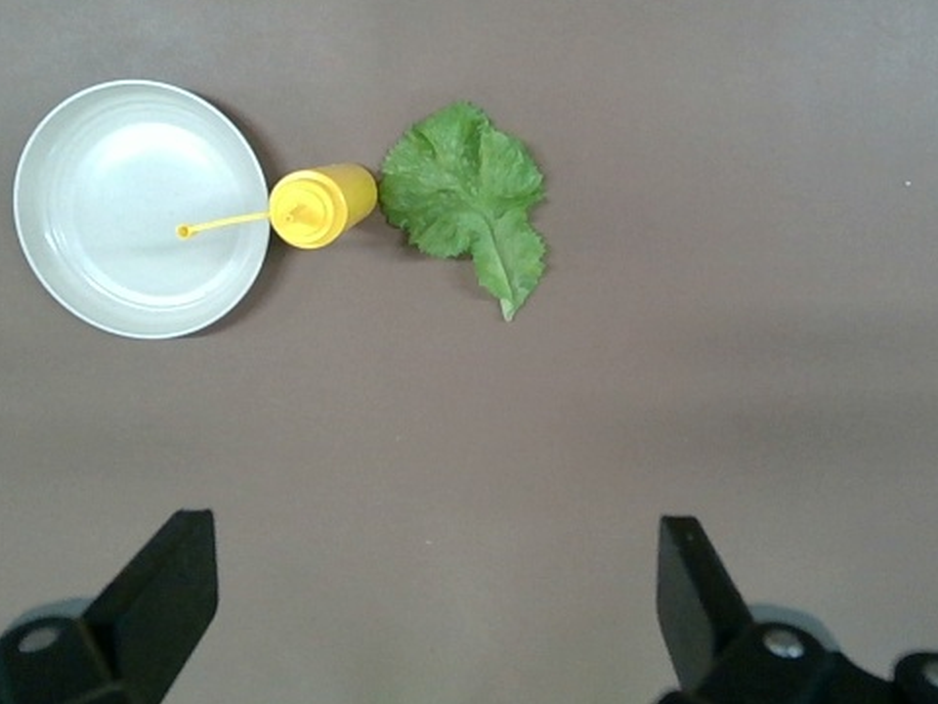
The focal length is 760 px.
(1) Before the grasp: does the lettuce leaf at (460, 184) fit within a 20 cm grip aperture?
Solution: yes
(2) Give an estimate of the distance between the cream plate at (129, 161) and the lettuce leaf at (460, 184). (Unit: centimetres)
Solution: The lettuce leaf at (460, 184) lies at a distance from the cream plate at (129, 161) of about 26.0 cm.
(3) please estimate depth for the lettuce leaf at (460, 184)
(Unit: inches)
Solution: The lettuce leaf at (460, 184) is at a depth of 22.9 in.
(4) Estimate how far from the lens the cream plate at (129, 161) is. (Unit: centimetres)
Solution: From the viewpoint of this photo, the cream plate at (129, 161) is 58.9 cm away.
